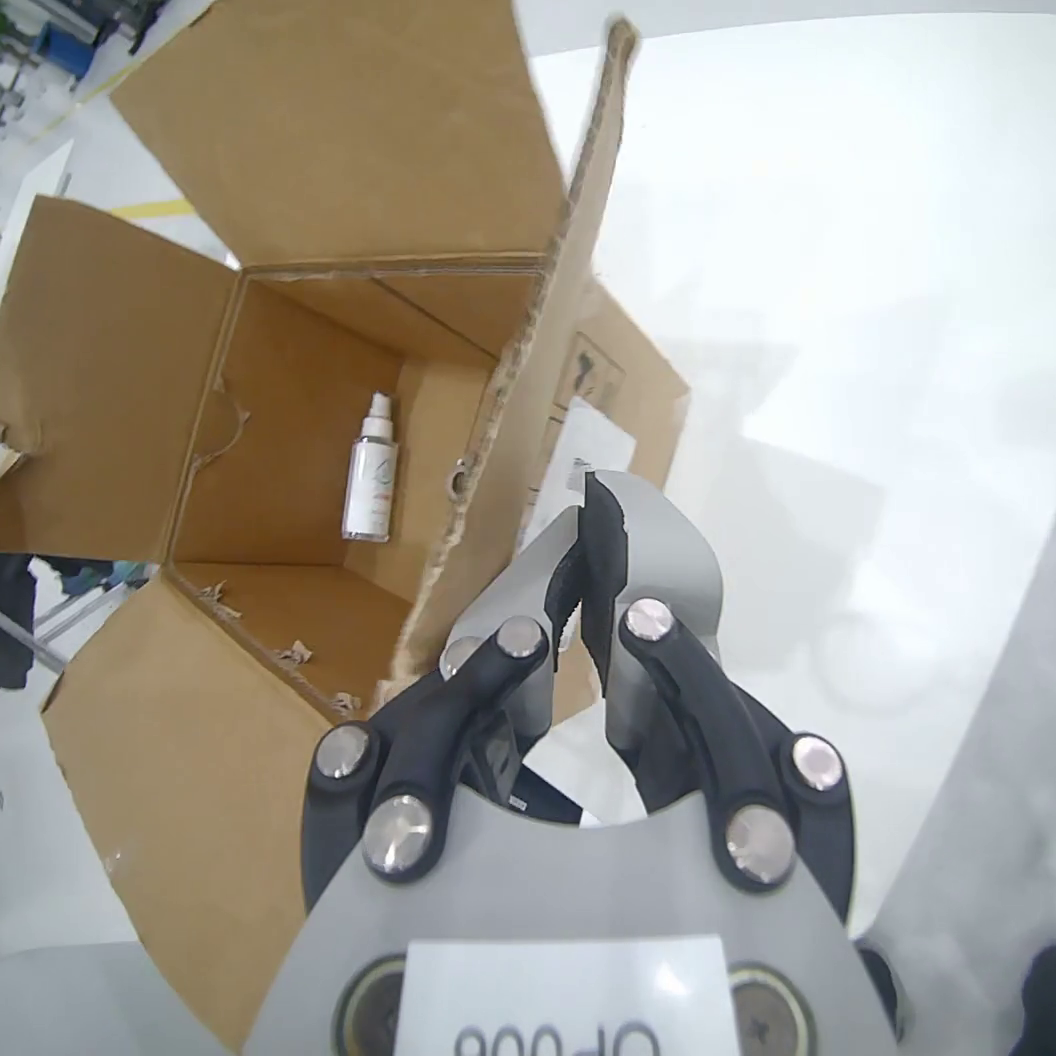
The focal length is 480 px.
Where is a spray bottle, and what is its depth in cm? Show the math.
Position in the image: (375, 470)
Edge pixels: (364, 541), (381, 392)
Apparent size = √((381 − 364)² + (541 − 392)²) = 150 px
Actual size ≈ 13.7 cm
Distance from the camera = focal length × actual size / apparent size = 480 × 13.7 / 150 = 43.8 cm
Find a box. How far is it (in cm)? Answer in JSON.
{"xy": [298, 130], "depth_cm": 20.6}
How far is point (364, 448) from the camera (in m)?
0.425
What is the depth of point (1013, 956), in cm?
60.1
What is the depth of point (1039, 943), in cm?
59.1
